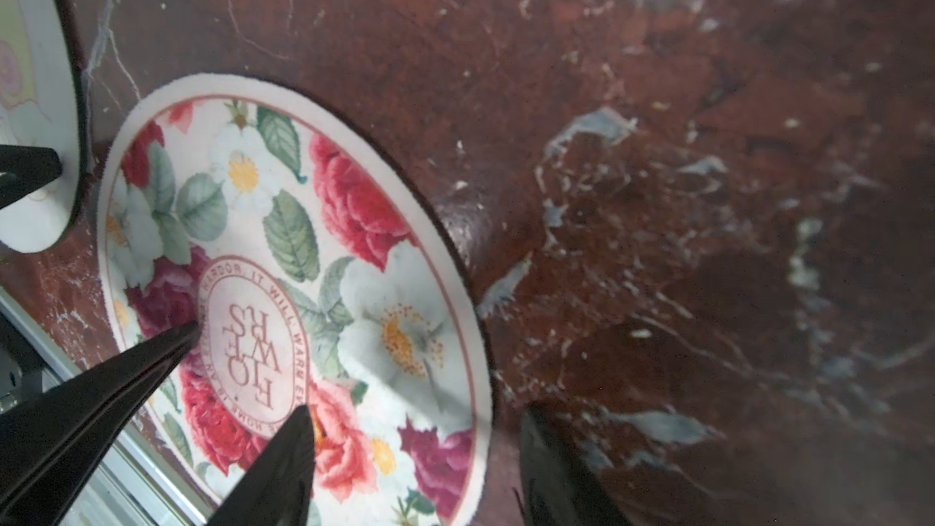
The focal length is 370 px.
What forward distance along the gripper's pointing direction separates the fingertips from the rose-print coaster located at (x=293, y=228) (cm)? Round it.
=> 4 cm
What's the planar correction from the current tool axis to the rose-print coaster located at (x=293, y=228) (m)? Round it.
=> Left by 0.04 m / up by 0.03 m
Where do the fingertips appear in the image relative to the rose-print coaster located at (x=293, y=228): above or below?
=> Below
